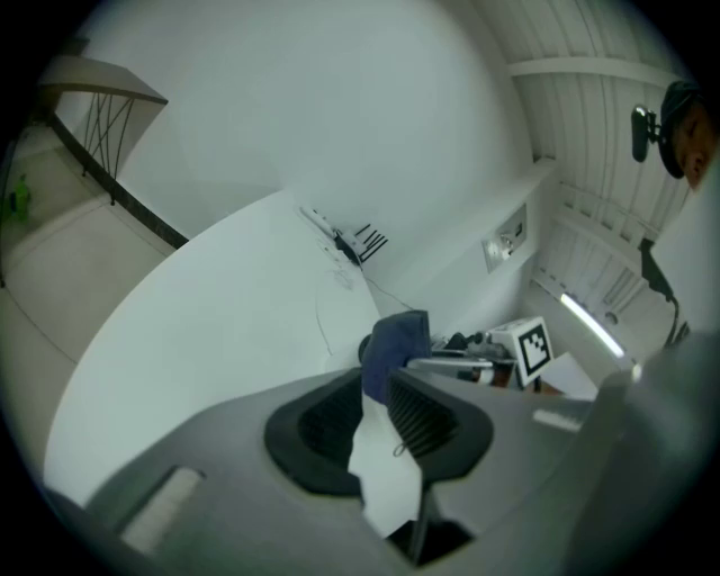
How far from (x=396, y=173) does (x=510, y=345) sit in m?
1.082

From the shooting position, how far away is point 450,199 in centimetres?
109.8

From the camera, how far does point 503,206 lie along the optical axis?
1084 millimetres

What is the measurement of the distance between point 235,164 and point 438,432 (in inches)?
46.34

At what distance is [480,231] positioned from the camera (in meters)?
1.140

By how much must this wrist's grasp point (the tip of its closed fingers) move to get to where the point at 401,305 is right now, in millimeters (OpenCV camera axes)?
(276, 103, 1249)

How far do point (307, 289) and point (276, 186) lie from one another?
2.562ft

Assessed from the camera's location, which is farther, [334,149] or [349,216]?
[349,216]

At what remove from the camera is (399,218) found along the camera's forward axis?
3.638 ft

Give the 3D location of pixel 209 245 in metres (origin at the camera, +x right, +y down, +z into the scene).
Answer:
(-0.261, -0.068, 0.219)

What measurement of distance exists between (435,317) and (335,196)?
140.1 cm

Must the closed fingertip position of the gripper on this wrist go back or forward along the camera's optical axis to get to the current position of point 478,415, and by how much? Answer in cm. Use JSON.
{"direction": "back", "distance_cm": 6.2}

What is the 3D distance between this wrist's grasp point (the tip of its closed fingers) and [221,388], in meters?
0.168

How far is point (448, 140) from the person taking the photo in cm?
82.9

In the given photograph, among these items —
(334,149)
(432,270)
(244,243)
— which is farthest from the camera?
(432,270)

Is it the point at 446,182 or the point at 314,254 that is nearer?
the point at 314,254

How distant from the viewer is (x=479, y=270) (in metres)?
1.355

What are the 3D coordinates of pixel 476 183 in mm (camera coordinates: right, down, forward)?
(849, -792, 1055)

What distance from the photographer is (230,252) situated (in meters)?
0.253

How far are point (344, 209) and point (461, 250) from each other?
2.959 ft

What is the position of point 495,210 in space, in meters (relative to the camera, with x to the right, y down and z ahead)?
(1.053, -0.616, 1.117)

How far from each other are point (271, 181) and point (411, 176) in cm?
83.2

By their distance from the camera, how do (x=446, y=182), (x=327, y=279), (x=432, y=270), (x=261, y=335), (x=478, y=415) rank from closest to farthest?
(x=478, y=415)
(x=261, y=335)
(x=327, y=279)
(x=446, y=182)
(x=432, y=270)

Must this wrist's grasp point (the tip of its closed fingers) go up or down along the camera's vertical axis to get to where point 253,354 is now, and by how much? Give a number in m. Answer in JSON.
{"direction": "down", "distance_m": 0.035}

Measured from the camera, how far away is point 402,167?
903 mm

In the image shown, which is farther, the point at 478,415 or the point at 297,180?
the point at 297,180

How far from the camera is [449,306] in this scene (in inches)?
61.44
